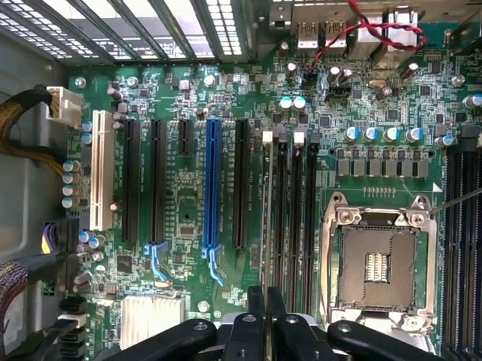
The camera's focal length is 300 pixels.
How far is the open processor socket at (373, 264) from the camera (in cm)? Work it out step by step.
True size: about 7.8 cm
Edge pixels: (320, 263), (435, 267)
Apparent size = sqrt((435 - 320)^2 + (267 - 263)^2) = 115 px
Depth = focal length * true size / apparent size = 300 * 7.8 / 115 = 20.3 cm
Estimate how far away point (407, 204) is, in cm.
20.3
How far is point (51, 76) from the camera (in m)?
0.22
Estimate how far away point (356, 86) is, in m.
0.21
